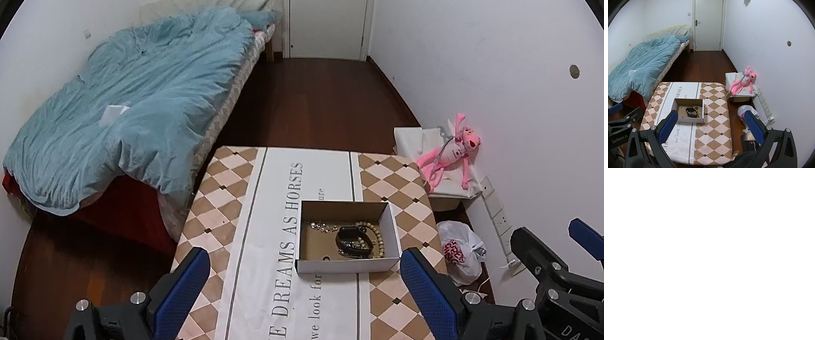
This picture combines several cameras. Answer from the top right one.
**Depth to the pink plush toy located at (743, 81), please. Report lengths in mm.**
That's 949 mm.

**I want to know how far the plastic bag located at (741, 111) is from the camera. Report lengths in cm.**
Somewhere near 83 cm.

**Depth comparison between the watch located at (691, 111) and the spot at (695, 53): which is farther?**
The spot at (695, 53) is deeper.

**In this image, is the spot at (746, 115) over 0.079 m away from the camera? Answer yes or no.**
yes

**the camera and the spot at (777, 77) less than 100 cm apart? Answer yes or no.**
yes

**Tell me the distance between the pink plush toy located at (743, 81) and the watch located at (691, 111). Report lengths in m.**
About 0.77 m.

